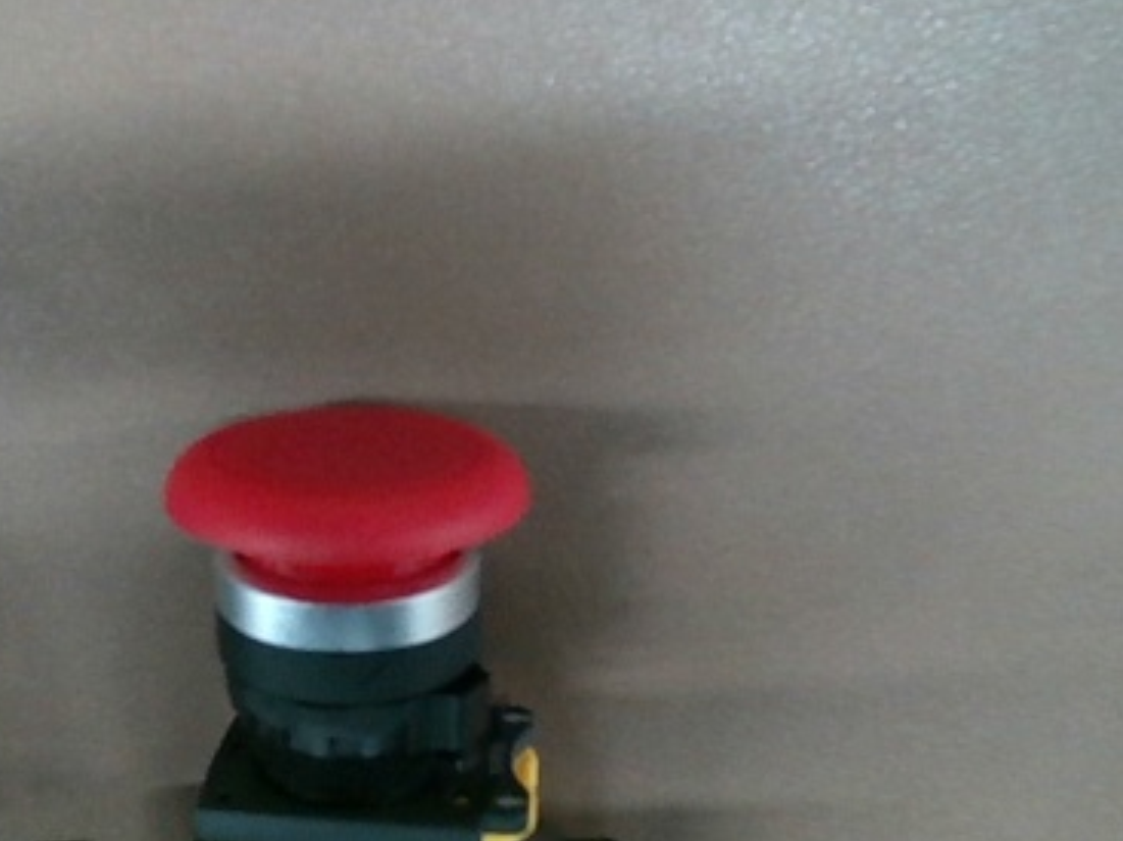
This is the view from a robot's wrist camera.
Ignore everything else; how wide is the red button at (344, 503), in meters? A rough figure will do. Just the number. 0.04
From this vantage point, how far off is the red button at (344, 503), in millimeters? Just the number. 123
